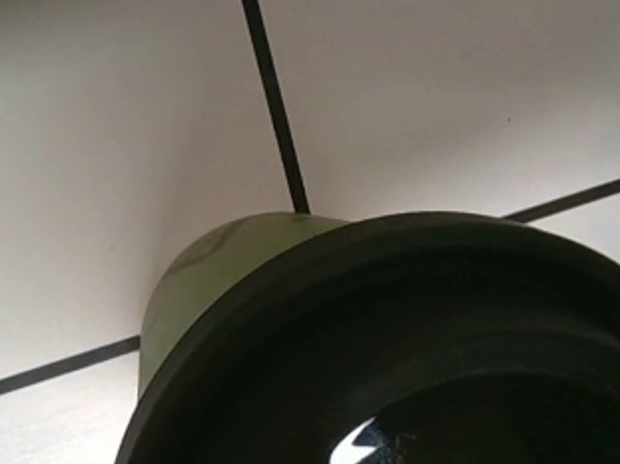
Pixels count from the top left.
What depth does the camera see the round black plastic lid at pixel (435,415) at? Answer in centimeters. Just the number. 9.2
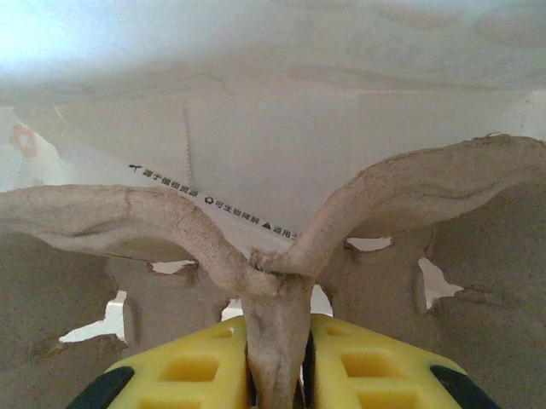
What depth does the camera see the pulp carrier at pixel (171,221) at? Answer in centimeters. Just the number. 7.1
